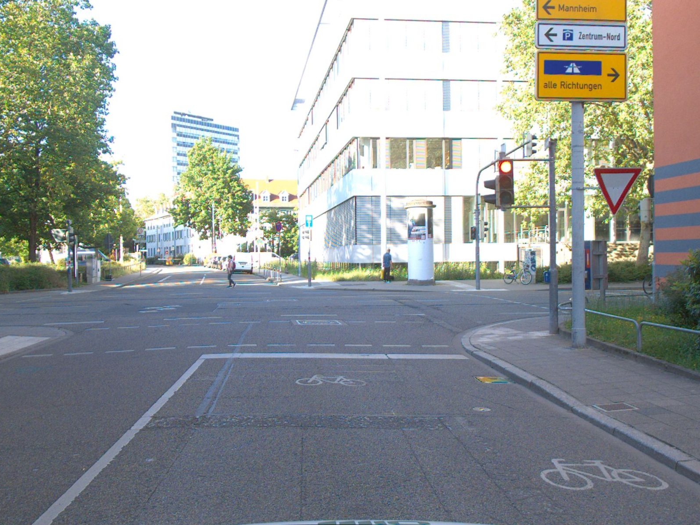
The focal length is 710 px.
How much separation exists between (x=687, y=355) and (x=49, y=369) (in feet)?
29.3

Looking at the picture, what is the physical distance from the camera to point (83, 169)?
40.7 meters

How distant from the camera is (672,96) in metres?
16.8

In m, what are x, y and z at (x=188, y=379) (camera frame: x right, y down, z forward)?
(-2.11, 1.45, 9.20)

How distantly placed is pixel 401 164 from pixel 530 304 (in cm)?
3120

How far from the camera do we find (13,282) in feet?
112

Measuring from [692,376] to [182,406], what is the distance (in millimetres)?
6022

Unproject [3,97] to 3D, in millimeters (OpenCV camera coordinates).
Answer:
(-14669, -6649, 29620)

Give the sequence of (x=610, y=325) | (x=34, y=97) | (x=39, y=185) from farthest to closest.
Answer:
(x=39, y=185)
(x=34, y=97)
(x=610, y=325)

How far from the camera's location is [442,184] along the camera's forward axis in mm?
47868

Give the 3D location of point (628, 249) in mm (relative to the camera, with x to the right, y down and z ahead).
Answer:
(17397, -778, 44475)

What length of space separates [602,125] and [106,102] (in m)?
24.8

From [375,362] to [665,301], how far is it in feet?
15.9

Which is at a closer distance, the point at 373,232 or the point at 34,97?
the point at 34,97

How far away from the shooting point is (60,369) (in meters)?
10.5

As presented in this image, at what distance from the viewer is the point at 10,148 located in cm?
3246

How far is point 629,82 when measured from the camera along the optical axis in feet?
37.0

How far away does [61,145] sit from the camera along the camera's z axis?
128ft

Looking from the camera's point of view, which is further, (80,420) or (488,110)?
(488,110)

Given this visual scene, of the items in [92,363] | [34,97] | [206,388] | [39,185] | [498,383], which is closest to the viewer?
[206,388]

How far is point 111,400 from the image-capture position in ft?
26.0

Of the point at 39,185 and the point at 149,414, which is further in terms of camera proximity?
the point at 39,185

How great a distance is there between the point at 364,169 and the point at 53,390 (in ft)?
129
